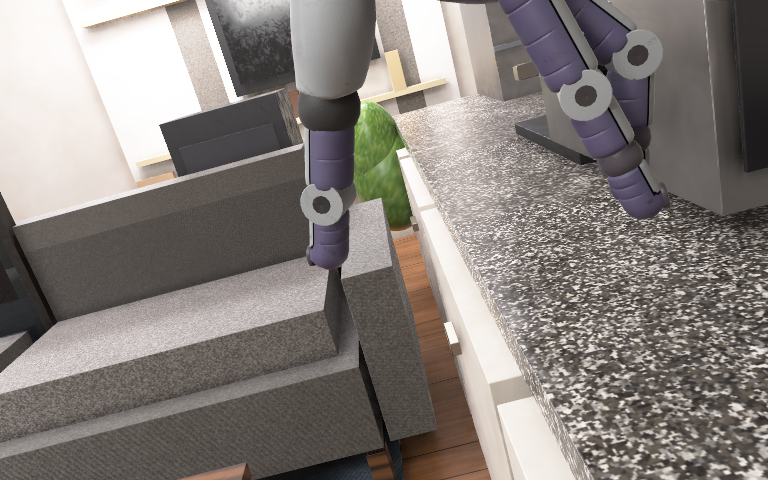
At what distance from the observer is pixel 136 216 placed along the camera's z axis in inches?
81.33

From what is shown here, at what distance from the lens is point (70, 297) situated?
2146mm

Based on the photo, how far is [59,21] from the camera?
3519mm

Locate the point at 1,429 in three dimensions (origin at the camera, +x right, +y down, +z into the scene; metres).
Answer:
(-1.112, 0.551, 1.699)

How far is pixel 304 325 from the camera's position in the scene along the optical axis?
5.379ft

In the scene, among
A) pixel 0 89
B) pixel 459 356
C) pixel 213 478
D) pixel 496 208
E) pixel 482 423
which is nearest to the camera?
pixel 496 208

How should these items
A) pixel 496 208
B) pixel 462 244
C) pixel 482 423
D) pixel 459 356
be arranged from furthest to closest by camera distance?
pixel 459 356, pixel 482 423, pixel 496 208, pixel 462 244

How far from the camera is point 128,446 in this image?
163.0 centimetres

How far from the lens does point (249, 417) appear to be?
161.8 centimetres

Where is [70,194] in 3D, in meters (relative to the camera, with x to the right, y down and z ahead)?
(-2.057, -0.299, 3.835)

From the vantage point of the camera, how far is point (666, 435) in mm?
445

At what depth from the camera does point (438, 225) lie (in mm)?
1476

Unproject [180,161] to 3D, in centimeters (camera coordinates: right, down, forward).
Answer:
(-75.3, -29.0, 216.3)

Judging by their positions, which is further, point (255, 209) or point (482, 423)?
point (255, 209)

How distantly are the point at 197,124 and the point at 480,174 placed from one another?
121.5 centimetres

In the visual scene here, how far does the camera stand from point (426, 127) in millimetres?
2283

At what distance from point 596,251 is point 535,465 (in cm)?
31.0

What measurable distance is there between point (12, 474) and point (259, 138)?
1.29 metres

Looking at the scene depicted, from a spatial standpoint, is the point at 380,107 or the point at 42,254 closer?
the point at 42,254

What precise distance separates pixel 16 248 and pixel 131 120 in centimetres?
178.9

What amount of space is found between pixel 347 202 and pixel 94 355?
1777mm

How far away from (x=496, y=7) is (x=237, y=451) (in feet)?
6.04

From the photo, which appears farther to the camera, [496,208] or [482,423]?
[482,423]
